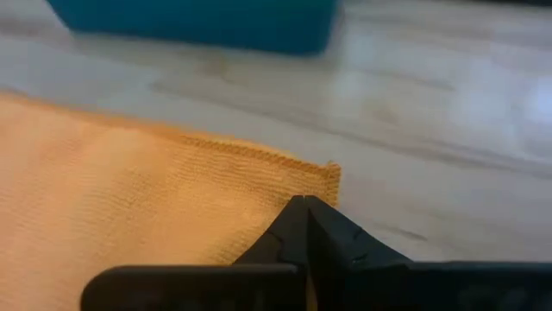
Input: How much left-right adjustment before the fingers are lined up with the orange towel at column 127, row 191? (Unit: cm) Format: JSON Use signs: + is right.
Output: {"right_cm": -7.3}
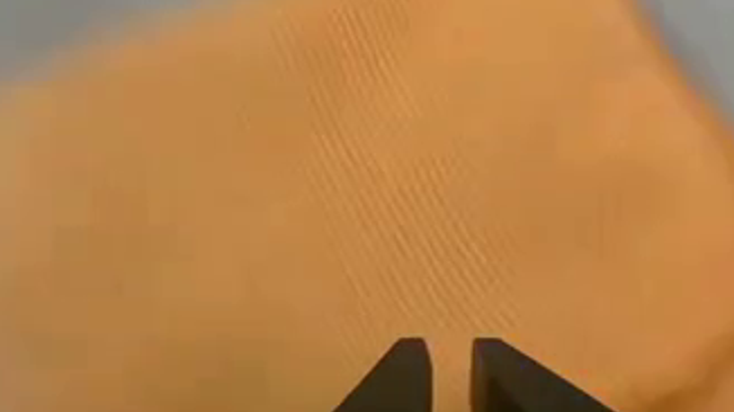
Input: How much left-right adjustment before the fingers are lined up with the orange towel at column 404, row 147? (Unit: cm) Format: JSON Positive means right.
Output: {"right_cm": -0.5}
